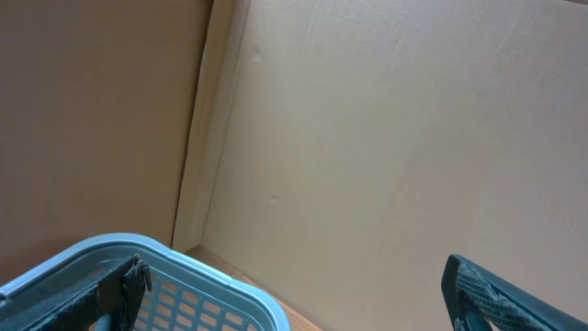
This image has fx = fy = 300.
(1) Tell me if the blue basket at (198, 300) is further right than the fingers.
Solution: Nope
(2) Would the gripper still be short of the blue basket after advancing 30 centimetres in the direction it points?
Solution: Nope
(3) Please tell me if, in the camera image, the end effector must shift up or down to be aimed at the blue basket.
Solution: Down
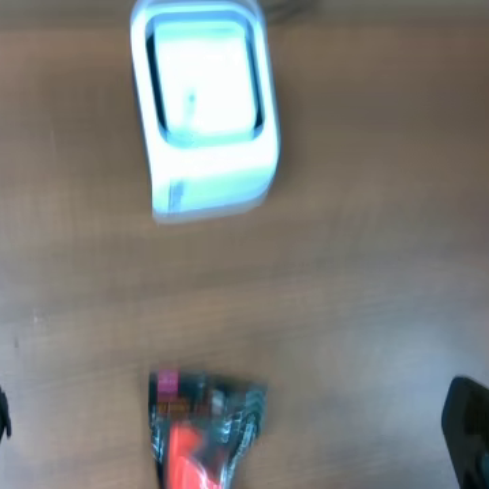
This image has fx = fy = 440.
(4) Tell me if the white barcode scanner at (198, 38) is further right than the fingers.
Solution: Nope
(5) Would the gripper still be short of the white barcode scanner after advancing 30 centimetres in the direction it points?
Solution: Nope
(6) Please tell me if, in the camera image, the end effector must shift up or down to be aimed at the white barcode scanner.
Solution: Up
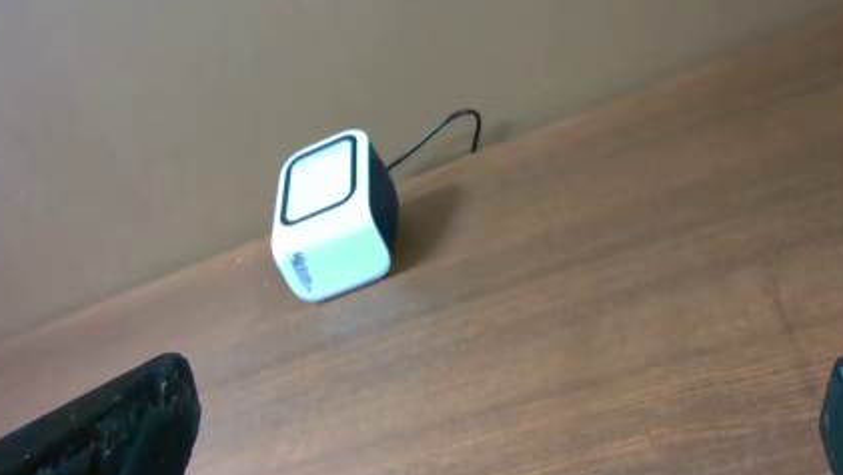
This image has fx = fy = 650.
(7) Tell me if the white barcode scanner is further right than the fingers.
Solution: Nope
(8) Would the gripper still be short of the white barcode scanner after advancing 75 centimetres in the direction it points?
Solution: Nope
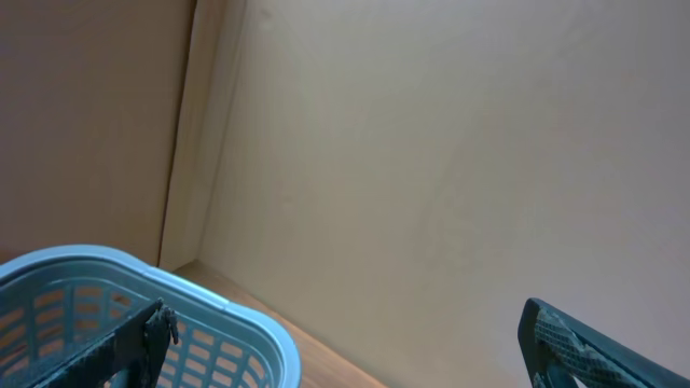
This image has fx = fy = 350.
(9) Tell me if the blue basket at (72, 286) is further right than the fingers.
Solution: Nope
(10) Would the gripper still be short of the blue basket after advancing 37 centimetres in the direction it points?
Solution: Nope
